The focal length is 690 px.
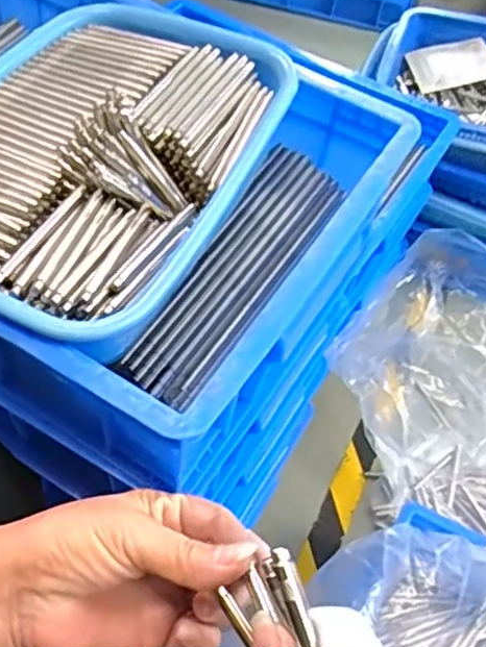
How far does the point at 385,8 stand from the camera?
4.776 ft

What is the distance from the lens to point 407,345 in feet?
3.14

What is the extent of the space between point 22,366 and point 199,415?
6.13 inches

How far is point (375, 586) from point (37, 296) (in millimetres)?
454

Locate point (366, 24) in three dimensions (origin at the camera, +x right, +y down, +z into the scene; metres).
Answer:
(0.251, -0.613, 1.487)

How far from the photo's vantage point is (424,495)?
0.86m

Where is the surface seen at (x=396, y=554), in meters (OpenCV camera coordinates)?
(0.151, 0.230, 0.683)

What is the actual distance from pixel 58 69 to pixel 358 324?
20.22 inches

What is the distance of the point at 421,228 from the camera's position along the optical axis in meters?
0.95

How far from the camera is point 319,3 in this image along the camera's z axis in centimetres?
146.3

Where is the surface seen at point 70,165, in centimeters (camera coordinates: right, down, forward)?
(-11.0, -10.1, 43.9)

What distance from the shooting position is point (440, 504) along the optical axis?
0.86m

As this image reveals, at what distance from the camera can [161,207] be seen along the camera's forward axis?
0.44 meters

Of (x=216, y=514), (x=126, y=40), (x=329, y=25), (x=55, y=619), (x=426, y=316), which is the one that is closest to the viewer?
(x=55, y=619)

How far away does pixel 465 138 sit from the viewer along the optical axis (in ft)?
2.90

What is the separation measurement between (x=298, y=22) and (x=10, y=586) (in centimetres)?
142.0

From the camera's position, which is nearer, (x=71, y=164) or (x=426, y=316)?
(x=71, y=164)

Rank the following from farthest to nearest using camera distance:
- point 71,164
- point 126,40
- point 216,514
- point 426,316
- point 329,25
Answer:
point 329,25 → point 426,316 → point 126,40 → point 71,164 → point 216,514

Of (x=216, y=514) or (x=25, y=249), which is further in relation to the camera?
(x=25, y=249)

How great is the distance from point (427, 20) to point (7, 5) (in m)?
0.65

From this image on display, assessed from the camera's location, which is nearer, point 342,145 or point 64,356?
point 64,356

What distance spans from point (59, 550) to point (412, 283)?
2.547 feet

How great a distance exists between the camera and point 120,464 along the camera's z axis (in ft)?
1.43
